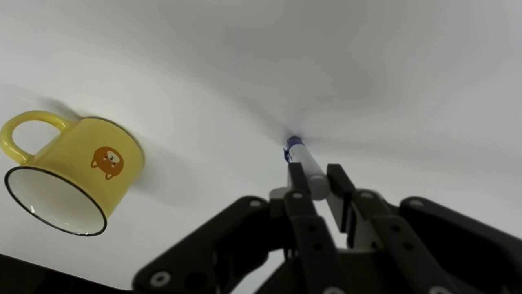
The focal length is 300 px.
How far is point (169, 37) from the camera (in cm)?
24.1
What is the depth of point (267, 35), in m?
0.225
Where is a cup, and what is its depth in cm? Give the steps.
Position in the image: (87, 159)
Edges: (3, 124), (122, 199)
Apparent size = √((122 - 3)² + (199 - 124)²) = 141 px
Actual size ≈ 12.5 cm
Depth = focal length × actual size / apparent size = 300 × 12.5 / 141 = 26.6 cm
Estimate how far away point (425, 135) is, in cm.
25.5
